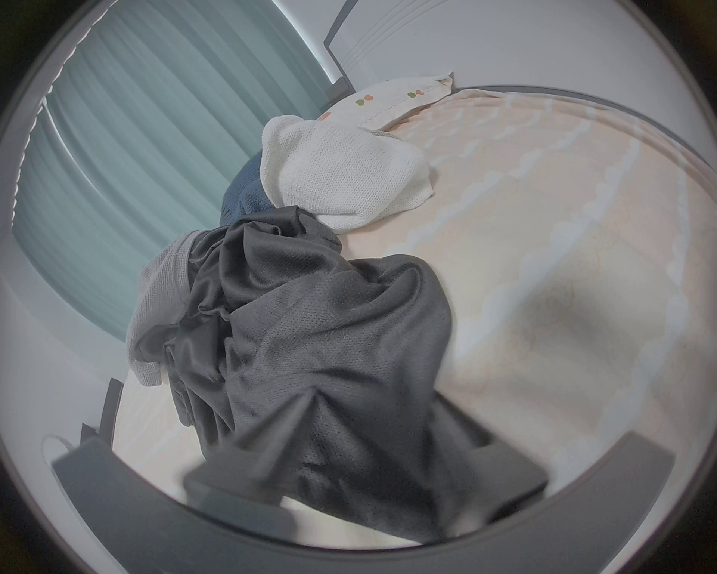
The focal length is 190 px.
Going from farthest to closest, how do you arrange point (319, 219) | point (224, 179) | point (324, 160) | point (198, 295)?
1. point (224, 179)
2. point (198, 295)
3. point (319, 219)
4. point (324, 160)

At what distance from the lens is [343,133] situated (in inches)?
5.28

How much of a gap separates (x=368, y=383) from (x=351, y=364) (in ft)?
0.044

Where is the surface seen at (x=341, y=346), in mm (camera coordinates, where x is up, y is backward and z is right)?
(-28, -91, -8)

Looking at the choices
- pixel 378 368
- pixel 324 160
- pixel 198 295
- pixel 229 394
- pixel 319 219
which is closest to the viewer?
pixel 378 368

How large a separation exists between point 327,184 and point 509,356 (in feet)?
0.543

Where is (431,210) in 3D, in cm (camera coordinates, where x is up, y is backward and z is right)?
(6.2, -14.6, 6.1)

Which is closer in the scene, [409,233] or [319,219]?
[409,233]

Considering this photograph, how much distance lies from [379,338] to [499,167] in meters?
0.186

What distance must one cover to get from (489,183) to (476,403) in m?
0.162

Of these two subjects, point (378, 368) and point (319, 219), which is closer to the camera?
point (378, 368)

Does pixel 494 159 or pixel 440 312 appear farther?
pixel 494 159

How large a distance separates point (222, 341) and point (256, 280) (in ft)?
0.248

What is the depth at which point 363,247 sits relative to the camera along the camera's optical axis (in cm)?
16.2

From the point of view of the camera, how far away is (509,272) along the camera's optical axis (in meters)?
0.088

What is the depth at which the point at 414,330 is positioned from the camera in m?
0.089

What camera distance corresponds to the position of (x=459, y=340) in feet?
0.278

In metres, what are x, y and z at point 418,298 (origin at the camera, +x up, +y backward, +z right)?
(-0.006, -0.095, 0.030)

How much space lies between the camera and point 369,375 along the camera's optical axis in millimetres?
71

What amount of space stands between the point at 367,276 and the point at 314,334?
1.58 inches

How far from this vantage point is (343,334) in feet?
0.305

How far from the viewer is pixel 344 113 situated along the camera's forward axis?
35.9 centimetres

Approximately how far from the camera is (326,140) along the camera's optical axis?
133 millimetres
